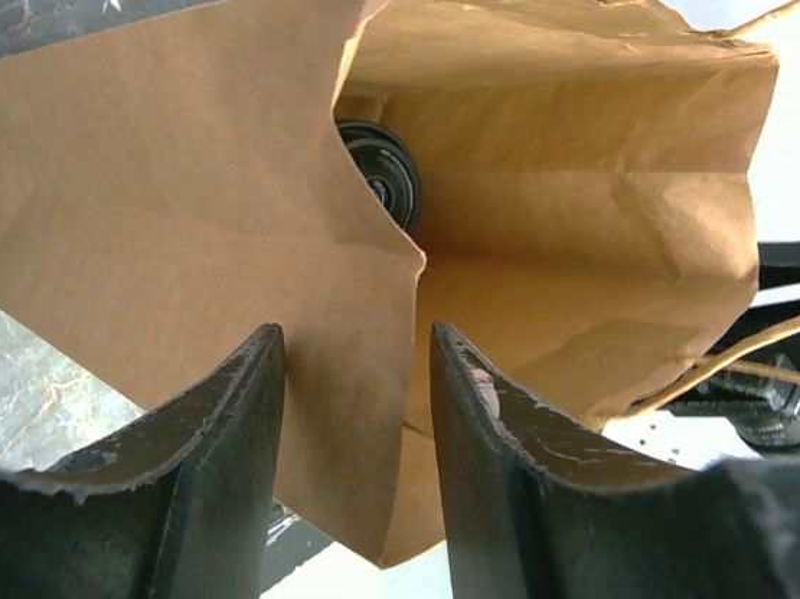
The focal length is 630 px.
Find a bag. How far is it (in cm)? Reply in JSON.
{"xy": [180, 223], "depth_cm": 18.0}
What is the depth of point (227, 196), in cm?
15.9
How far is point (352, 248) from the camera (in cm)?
13.3
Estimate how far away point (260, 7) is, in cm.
12.9
